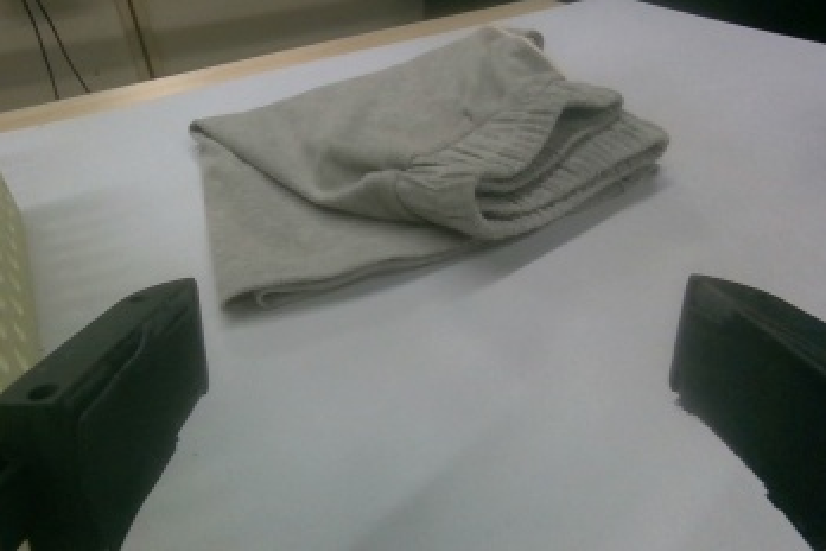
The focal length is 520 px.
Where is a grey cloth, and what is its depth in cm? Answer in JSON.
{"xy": [426, 157], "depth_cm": 23.5}
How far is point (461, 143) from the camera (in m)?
0.249
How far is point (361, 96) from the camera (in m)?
0.322
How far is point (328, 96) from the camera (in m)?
0.329
